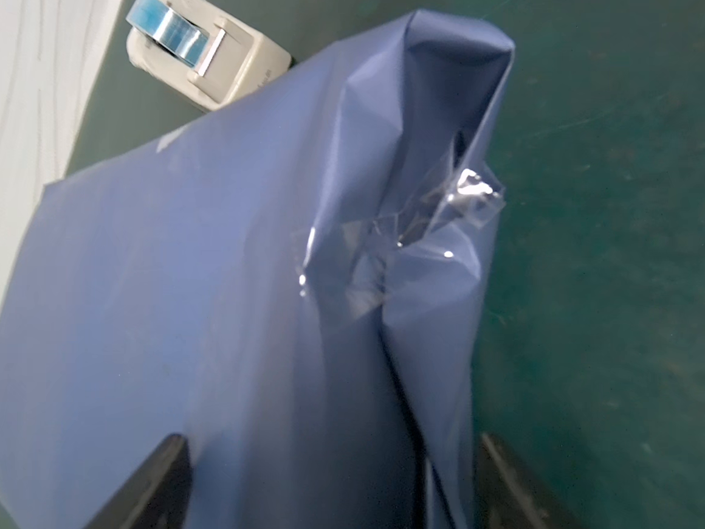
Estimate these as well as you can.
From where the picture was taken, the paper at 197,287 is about 11.0 cm away.
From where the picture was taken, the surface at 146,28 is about 22.4 cm away.
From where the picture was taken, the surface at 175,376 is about 10.8 cm away.
